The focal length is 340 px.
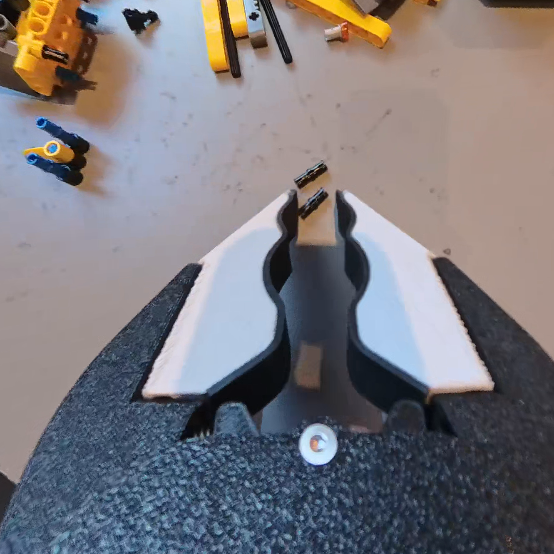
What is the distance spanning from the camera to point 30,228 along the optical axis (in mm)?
173

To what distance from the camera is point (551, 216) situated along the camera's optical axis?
13.0 cm

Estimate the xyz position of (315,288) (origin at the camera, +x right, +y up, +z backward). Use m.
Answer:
(0.018, -0.003, -0.148)

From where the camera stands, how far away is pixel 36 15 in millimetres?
143

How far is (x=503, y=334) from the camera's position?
71mm

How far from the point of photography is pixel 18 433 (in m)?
0.167

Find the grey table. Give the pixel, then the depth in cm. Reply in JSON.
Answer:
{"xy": [527, 176], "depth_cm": 13.3}

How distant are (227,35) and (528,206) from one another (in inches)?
6.55

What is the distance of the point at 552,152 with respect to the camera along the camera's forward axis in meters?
0.131

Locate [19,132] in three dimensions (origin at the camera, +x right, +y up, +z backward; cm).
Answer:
(-12.5, 7.4, -17.7)

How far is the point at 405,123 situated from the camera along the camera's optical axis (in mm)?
144

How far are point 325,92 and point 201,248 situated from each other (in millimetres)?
96

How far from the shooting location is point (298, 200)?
151mm
